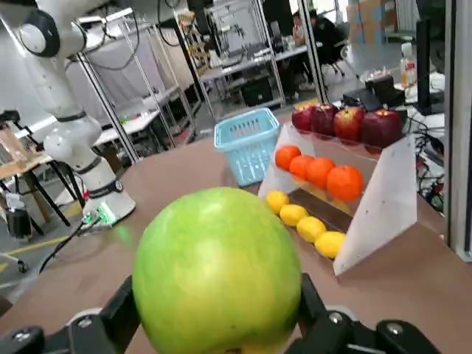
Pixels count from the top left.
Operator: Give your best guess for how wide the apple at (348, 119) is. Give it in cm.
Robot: 6.2 centimeters
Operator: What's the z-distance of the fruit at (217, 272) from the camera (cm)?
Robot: 10.4 centimeters
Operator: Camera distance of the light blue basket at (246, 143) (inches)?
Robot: 36.0 inches
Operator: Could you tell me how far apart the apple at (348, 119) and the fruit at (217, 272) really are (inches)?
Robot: 22.5 inches
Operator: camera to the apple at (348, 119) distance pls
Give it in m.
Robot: 0.598 meters
